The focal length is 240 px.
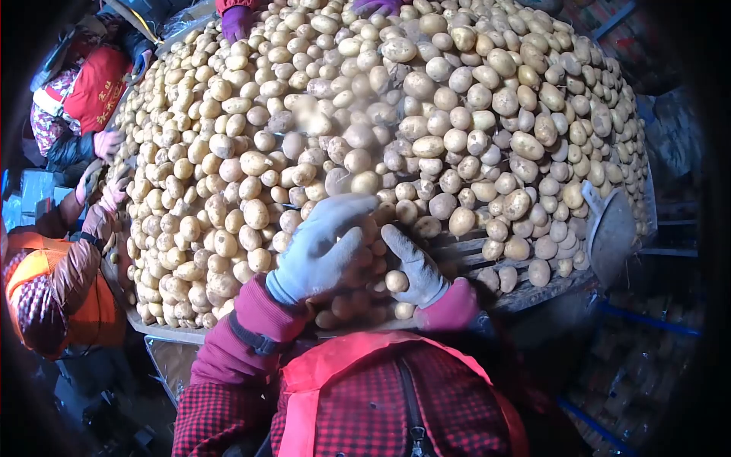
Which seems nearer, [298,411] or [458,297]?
[298,411]

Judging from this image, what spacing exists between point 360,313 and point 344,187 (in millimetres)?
217

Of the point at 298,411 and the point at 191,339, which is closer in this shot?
the point at 298,411

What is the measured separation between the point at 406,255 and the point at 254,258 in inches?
9.61

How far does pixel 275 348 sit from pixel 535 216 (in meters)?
0.485

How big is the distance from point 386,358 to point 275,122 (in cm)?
42.3

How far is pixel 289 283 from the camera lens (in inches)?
9.96

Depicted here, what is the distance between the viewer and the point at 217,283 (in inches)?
13.70

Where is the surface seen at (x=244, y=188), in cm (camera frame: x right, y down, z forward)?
(-19.4, -7.3, 35.8)

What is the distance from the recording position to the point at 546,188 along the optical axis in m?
0.331

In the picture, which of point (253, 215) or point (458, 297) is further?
point (253, 215)

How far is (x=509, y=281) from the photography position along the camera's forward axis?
378 mm

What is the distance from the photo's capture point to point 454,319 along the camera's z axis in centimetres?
28.7

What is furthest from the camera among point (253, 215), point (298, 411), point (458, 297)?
point (253, 215)

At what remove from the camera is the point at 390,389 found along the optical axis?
0.535ft

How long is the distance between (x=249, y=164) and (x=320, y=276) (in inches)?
9.51

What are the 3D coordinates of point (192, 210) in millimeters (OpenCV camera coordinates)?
(-336, -43, 382)

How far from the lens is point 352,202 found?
0.872 feet

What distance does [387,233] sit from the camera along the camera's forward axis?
28.4cm

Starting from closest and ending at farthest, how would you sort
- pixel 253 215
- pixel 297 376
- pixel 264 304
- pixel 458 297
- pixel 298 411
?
pixel 298 411 → pixel 297 376 → pixel 264 304 → pixel 458 297 → pixel 253 215

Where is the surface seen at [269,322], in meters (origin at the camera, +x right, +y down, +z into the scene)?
(-0.103, 0.104, 0.240)

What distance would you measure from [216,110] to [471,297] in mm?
580

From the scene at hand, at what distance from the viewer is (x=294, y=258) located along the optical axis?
0.825 feet
